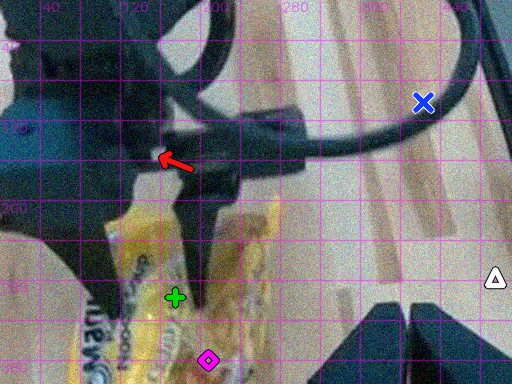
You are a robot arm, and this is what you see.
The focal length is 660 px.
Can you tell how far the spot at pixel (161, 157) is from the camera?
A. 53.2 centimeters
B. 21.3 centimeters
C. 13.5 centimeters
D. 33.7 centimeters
D. 33.7 centimeters
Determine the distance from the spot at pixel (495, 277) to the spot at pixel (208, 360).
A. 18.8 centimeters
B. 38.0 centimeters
A. 18.8 centimeters
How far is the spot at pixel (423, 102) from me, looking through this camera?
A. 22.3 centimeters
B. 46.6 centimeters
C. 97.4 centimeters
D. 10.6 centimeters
B. 46.6 centimeters
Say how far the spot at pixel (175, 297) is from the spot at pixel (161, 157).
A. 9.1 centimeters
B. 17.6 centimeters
A. 9.1 centimeters
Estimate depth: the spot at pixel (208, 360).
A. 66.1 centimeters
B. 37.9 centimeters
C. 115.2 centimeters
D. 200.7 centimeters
B. 37.9 centimeters
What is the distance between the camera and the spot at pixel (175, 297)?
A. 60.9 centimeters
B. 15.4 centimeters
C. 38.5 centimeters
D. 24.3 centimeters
C. 38.5 centimeters
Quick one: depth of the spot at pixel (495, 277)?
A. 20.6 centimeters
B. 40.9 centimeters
B. 40.9 centimeters
